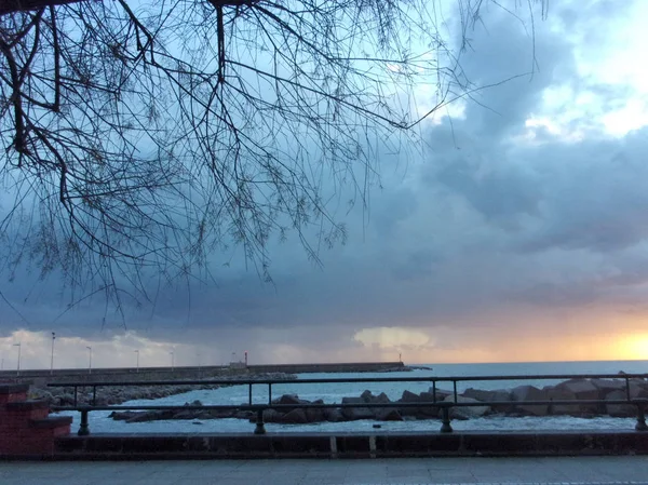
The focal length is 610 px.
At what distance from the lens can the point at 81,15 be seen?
205 inches

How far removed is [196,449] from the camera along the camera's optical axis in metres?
9.27

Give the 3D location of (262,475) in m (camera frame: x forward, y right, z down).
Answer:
(7.93, -0.79, 3.02)

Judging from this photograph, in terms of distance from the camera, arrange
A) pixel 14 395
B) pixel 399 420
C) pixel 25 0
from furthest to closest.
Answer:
pixel 399 420 → pixel 14 395 → pixel 25 0

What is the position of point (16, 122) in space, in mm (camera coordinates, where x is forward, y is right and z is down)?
(5305, -2660, -1038)

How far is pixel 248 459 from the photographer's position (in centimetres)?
906

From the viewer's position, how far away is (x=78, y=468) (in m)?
8.73

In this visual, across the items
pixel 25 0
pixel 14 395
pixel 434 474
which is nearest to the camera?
pixel 25 0

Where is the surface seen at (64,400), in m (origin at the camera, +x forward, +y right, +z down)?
(36.34, -15.41, 9.35)

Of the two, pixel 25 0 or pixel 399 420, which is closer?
pixel 25 0

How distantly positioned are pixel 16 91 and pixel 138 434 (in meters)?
6.38

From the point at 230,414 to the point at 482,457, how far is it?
69.8 feet

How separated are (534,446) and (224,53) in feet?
23.0

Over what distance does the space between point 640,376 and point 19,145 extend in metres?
8.93

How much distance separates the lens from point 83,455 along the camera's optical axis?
30.5 ft

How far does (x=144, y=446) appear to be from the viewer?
368 inches

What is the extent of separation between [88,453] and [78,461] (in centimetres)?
19

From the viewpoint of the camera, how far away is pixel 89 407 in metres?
9.59

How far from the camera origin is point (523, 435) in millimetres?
8883

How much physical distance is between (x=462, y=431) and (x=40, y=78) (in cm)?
741

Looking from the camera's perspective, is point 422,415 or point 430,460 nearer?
point 430,460

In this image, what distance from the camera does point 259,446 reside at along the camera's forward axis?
9.22m
